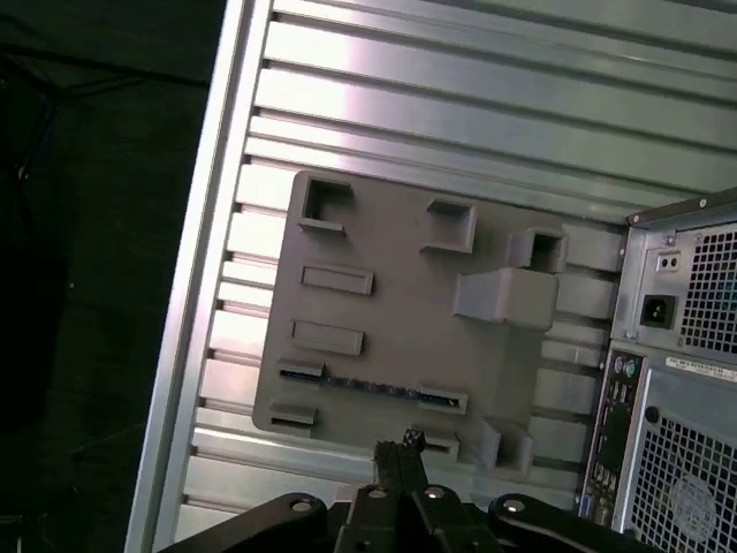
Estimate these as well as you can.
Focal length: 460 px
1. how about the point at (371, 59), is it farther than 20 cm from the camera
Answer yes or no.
yes
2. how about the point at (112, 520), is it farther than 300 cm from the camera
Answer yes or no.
no
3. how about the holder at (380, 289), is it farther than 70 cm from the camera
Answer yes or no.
no
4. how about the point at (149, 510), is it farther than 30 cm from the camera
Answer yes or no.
yes
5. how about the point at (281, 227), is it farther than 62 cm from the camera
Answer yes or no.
no
